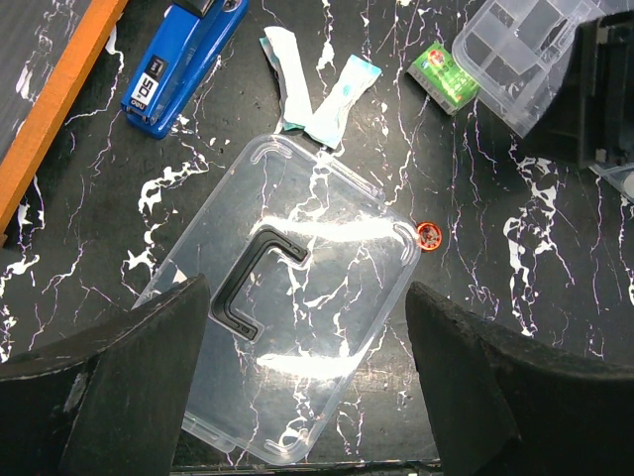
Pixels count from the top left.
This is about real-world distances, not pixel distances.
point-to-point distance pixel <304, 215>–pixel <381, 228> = 68 mm.
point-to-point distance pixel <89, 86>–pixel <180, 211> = 122 mm.
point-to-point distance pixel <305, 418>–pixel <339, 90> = 274 mm.
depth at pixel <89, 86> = 303 mm.
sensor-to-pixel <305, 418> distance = 310 mm.
